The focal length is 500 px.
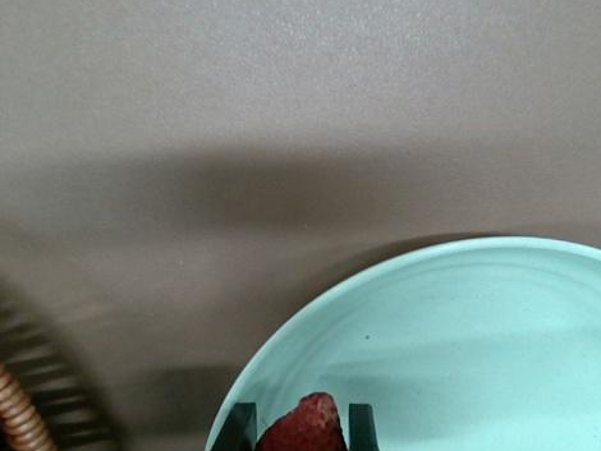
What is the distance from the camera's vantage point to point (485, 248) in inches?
5.74

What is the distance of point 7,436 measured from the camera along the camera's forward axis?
162 mm

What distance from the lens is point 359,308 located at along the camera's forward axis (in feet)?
0.548

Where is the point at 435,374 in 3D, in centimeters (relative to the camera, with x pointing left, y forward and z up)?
(-5.0, 17.9, -5.6)

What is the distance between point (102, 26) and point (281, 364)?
0.398 feet

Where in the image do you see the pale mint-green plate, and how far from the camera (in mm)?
(532, 357), 177 mm

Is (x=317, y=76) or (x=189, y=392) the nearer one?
(x=317, y=76)

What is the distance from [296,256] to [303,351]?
3.3 cm

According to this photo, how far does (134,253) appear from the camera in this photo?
6.86 inches

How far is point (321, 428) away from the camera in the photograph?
0.467ft

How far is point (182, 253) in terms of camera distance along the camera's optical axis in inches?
6.85

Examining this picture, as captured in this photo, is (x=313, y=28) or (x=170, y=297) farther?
(x=170, y=297)

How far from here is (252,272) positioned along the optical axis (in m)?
0.175

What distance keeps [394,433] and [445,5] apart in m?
0.152

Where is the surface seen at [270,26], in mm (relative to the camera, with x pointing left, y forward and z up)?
(9, 157, 62)

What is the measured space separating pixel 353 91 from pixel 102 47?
0.079 meters

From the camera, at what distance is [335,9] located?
0.155 meters
